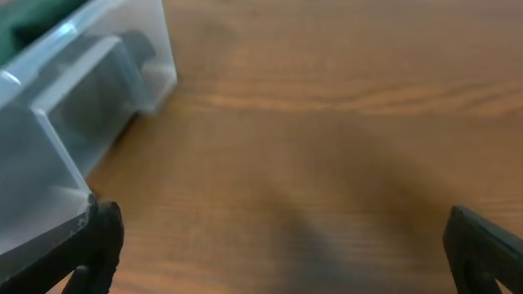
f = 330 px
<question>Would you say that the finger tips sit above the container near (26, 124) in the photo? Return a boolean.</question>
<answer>false</answer>
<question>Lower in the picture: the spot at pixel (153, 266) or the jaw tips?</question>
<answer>the spot at pixel (153, 266)</answer>
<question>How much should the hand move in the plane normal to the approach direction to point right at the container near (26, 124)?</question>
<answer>left: 164mm, down: 22mm</answer>
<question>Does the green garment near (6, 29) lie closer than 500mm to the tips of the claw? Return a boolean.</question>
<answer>true</answer>
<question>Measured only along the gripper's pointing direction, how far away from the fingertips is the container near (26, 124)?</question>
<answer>110mm</answer>
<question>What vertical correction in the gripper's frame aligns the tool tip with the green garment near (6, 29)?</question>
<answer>up: 30mm</answer>
